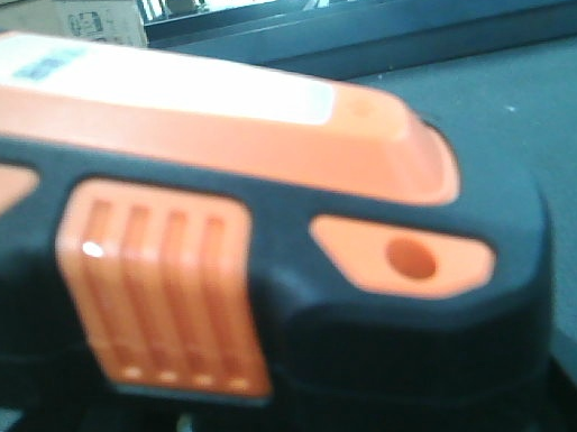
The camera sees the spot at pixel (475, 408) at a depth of 6.4 cm.
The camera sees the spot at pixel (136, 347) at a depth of 6.7 cm.
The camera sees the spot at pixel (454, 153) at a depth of 7.8 cm.
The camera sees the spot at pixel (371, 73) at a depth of 66.6 cm.
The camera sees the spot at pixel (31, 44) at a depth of 9.0 cm.
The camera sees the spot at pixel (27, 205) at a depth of 6.3 cm.
